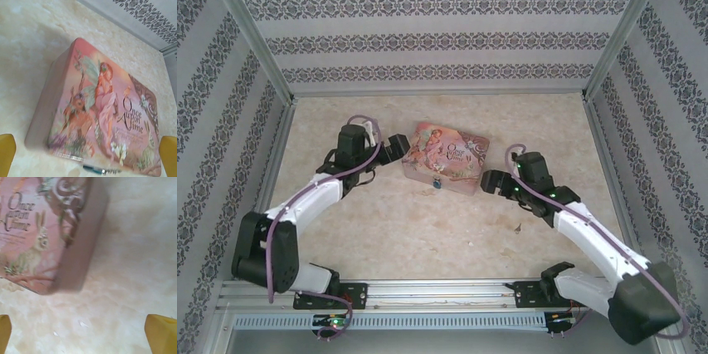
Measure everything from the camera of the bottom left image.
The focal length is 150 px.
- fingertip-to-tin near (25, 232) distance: 14.1 centimeters
